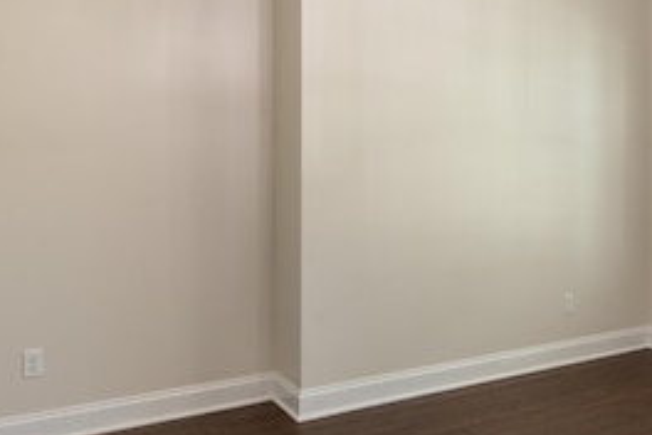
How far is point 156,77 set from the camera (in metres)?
3.72

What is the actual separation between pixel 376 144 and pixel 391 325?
0.99m

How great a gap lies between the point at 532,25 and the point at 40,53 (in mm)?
2685

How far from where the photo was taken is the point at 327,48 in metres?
3.66

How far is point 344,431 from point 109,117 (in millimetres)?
1887

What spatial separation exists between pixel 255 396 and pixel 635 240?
2.70 metres

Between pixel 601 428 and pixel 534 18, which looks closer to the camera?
pixel 601 428

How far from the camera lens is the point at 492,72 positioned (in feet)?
13.5

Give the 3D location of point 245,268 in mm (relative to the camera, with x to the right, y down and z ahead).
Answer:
(-390, 256, 3977)

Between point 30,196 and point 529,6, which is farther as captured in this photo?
point 529,6

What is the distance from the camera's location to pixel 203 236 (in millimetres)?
3881

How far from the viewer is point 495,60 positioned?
412 centimetres

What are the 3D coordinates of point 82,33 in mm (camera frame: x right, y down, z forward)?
(-1108, -882, 3580)

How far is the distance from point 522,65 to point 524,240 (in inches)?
42.9

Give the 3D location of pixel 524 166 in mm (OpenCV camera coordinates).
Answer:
(1246, -316, 4265)

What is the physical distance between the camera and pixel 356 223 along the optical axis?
12.5 feet

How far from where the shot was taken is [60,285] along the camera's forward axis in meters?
3.64

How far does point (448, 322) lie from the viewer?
4.09 metres

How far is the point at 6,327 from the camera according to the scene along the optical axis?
3.57 metres

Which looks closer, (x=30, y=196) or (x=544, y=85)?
(x=30, y=196)

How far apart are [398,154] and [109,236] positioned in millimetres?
1489
